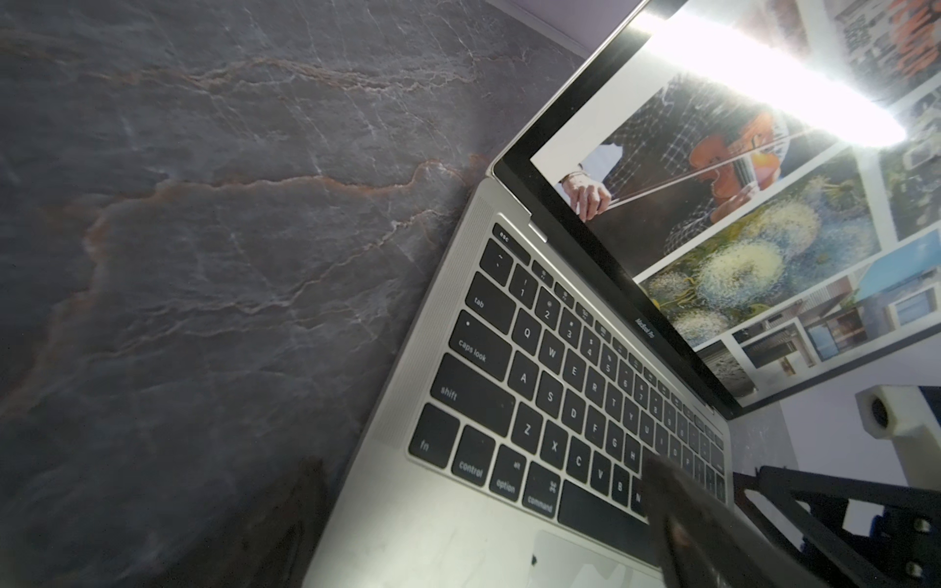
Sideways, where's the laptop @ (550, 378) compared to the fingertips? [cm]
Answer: right by 3.7
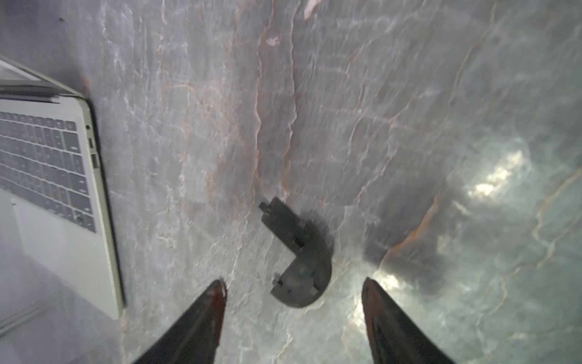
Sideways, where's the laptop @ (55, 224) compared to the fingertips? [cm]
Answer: left by 28.0
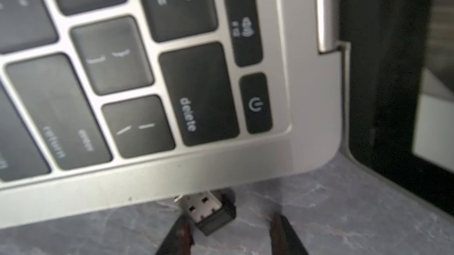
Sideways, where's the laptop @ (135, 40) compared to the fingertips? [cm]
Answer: left by 2.2
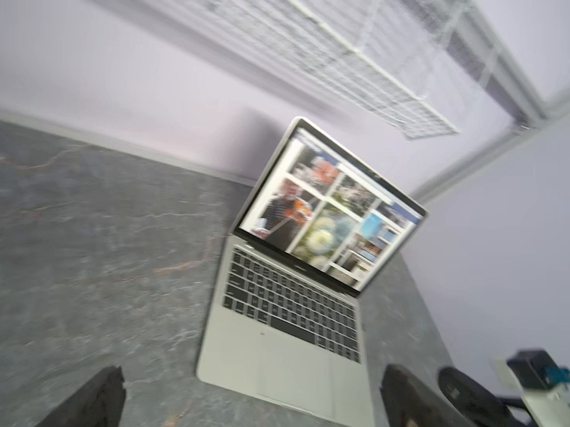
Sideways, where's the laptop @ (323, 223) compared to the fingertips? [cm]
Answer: right by 13.5
